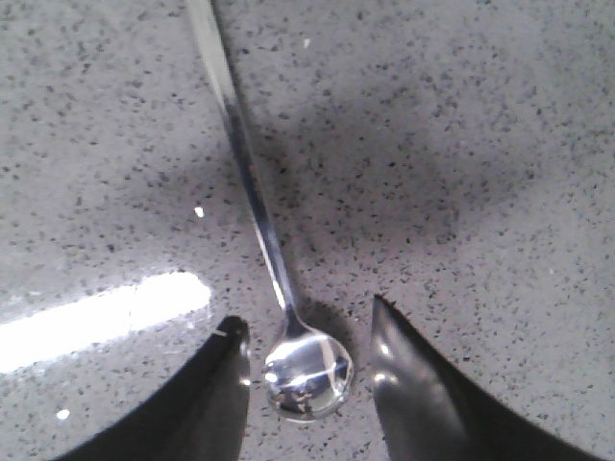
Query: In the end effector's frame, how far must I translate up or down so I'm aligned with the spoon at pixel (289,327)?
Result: down: 3.8 cm
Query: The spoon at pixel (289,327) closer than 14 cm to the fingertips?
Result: yes
